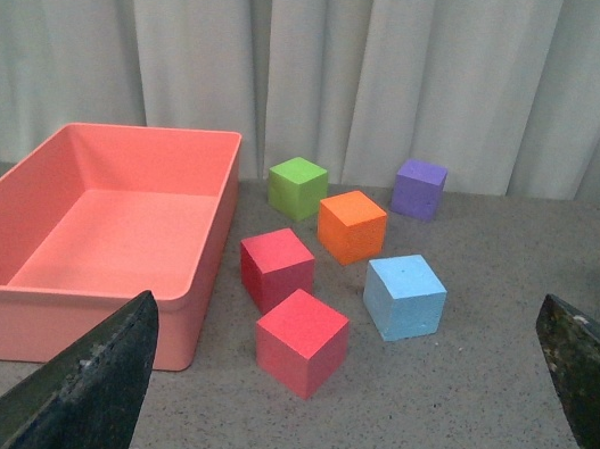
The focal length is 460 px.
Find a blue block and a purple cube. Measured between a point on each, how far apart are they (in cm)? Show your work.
Blue block: at (405, 293), depth ~ 43.6 cm
Purple cube: at (420, 180), depth ~ 62.8 cm
Gap across the image ~ 14.4 cm
Depth gap = 62.8 - 43.6 = 19.2 cm
Distance = sqrt(gap across the image**2 + depth gap**2) = sqrt(14.4**2 + 19.2**2) = 24.0 cm
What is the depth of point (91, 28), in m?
0.621
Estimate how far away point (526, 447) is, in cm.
37.2
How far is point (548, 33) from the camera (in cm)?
58.8
